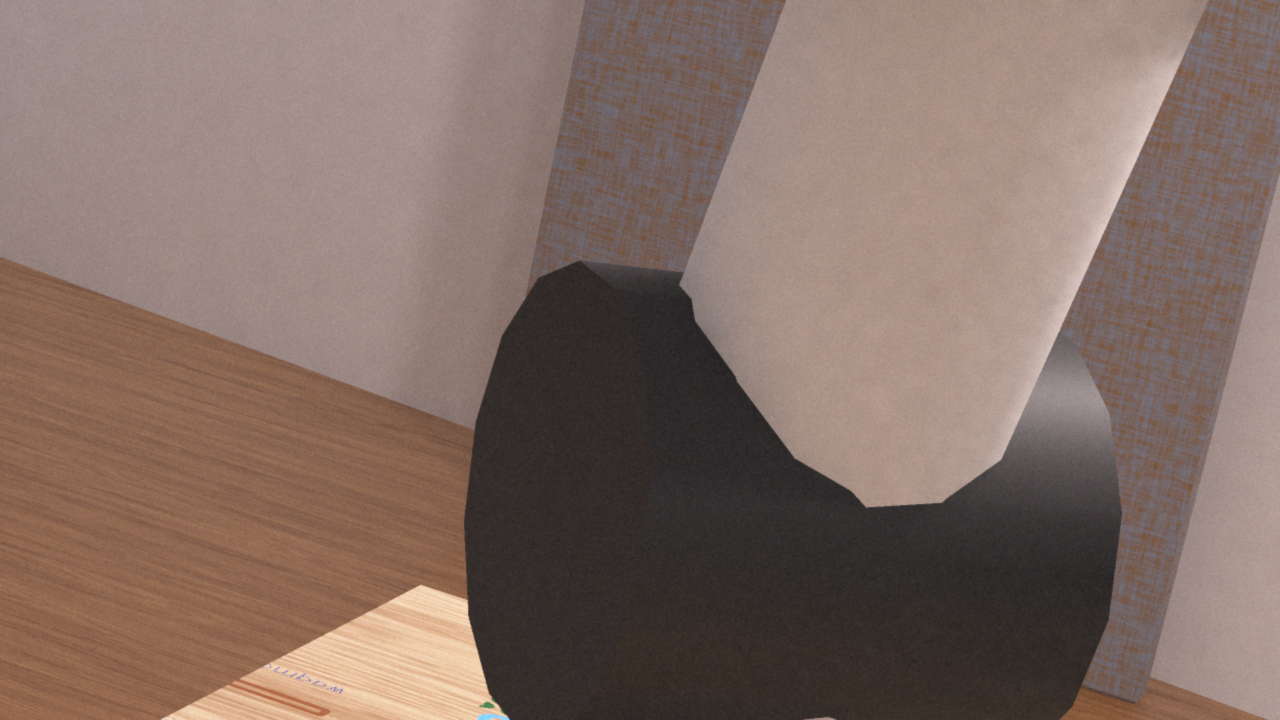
Operator: what is distance between the spot at pixel column 511, row 705 and the spot at pixel column 641, row 422
(A) 19 centimetres (B) 8 centimetres (C) 30 centimetres (D) 13 centimetres
Robot: (B)
Operator: What depth would a depth sensor at the camera report for the spot at pixel column 511, row 705?
(A) 67 centimetres (B) 205 centimetres (C) 97 centimetres (D) 141 centimetres
Robot: (A)
Operator: Do you think the spot at pixel column 1098, row 656 or the spot at pixel column 741, row 311 is closer to the camera?
(A) the spot at pixel column 741, row 311 (B) the spot at pixel column 1098, row 656
Robot: (A)
Operator: Distance from the spot at pixel column 1020, row 598 to the spot at pixel column 1098, row 656?
(A) 484 centimetres (B) 327 centimetres
Robot: (B)
Operator: How much farther into the scene does the spot at pixel column 1151, row 491 lie than the spot at pixel column 496, row 686?
(A) 314 centimetres (B) 198 centimetres
Robot: (A)
Operator: Guess how far the spot at pixel column 1020, row 598 is from the lens.
(A) 39 centimetres (B) 23 centimetres (C) 109 centimetres (D) 65 centimetres
Robot: (D)
Operator: what is distance of the spot at pixel column 641, row 422 to the camera
(A) 62 centimetres (B) 36 centimetres
Robot: (A)
